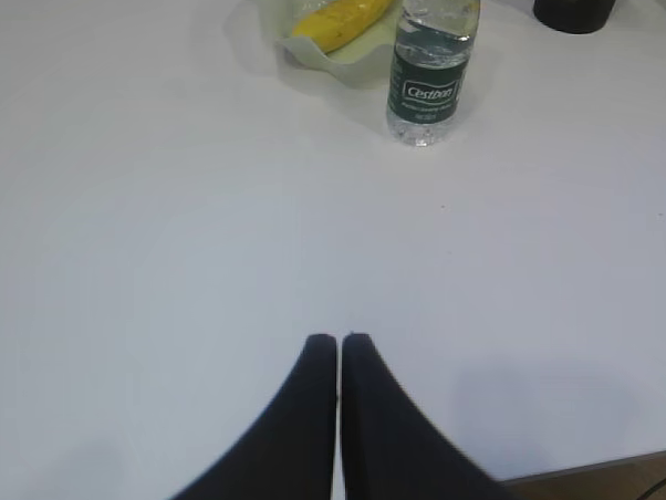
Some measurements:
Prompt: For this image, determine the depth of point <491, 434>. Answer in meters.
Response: 0.341 meters.

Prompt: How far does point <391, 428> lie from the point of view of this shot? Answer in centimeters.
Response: 8.2 centimeters.

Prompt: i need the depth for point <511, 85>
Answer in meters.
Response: 0.531 meters.

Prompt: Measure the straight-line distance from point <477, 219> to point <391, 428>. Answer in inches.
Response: 14.6 inches.

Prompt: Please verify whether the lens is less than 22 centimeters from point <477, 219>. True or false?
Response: False.

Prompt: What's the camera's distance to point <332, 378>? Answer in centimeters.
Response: 9.9 centimeters.

